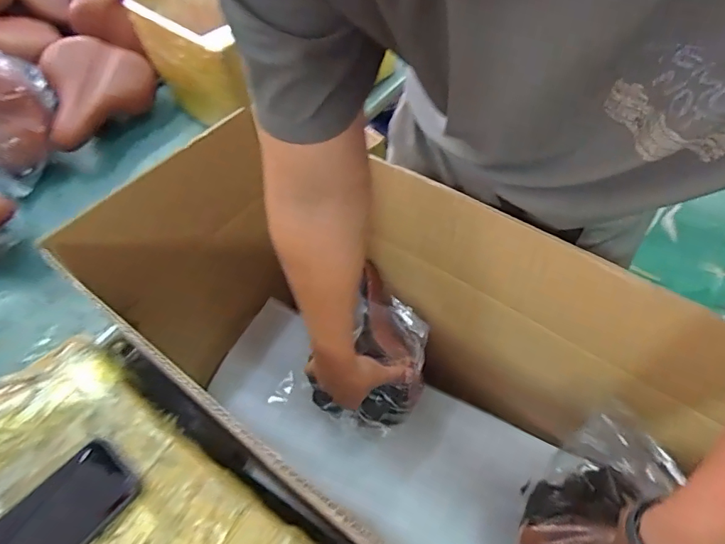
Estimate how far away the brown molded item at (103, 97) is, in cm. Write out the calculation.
Edges: (41, 73), (156, 73)
Real span ≈ 22.4 cm
Apparent span = 156 - 41 = 115 px
Focal length ≈ 470 px
Depth = focal length · real span / apparent span = 470 · 22.4 / 115 = 91.5 cm
